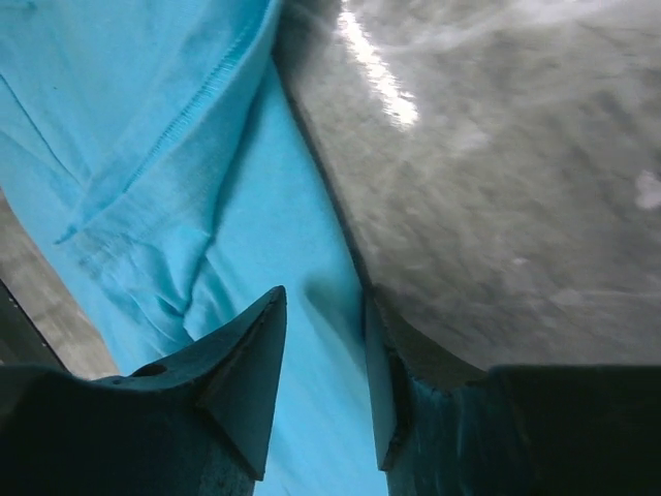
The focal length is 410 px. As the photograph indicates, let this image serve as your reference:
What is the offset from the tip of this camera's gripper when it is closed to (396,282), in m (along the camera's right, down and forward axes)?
(0.026, -0.006, -0.006)

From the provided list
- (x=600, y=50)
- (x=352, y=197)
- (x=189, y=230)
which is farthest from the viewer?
(x=189, y=230)

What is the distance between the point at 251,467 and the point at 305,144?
0.316 ft

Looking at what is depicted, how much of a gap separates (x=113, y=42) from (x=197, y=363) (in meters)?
0.139

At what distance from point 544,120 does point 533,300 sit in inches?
2.04

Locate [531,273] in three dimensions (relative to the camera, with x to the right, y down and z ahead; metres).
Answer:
(0.056, 0.008, 0.118)

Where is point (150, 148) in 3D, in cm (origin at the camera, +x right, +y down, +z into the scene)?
(-7.3, -3.8, 15.6)

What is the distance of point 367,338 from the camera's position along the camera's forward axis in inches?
5.54

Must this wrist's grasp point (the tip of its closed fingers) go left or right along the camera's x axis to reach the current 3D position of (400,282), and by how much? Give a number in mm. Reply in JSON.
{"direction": "right", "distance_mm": 27}

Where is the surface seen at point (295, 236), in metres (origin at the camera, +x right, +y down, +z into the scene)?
(-0.016, -0.004, 0.150)

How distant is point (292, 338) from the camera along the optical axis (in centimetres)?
17.9

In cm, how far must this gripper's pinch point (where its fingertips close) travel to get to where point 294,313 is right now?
2.8

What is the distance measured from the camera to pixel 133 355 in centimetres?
24.2

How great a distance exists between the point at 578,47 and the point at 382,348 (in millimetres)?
82

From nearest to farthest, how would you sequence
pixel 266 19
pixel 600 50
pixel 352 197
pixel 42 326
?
pixel 600 50, pixel 266 19, pixel 352 197, pixel 42 326

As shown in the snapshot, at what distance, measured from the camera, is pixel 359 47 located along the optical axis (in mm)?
117

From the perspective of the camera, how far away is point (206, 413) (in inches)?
2.46

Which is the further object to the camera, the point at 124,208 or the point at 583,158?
the point at 124,208

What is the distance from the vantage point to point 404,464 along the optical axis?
6.6 centimetres

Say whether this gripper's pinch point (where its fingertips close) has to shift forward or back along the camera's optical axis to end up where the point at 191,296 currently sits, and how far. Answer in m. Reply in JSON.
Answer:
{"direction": "forward", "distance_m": 0.039}

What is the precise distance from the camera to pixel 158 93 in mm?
147

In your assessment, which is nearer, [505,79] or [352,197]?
[505,79]

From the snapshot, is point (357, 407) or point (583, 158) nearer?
point (583, 158)

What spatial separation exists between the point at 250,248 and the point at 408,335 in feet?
0.292

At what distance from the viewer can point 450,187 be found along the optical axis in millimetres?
121

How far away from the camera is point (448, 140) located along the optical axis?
11.5 cm

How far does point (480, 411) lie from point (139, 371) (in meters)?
0.063
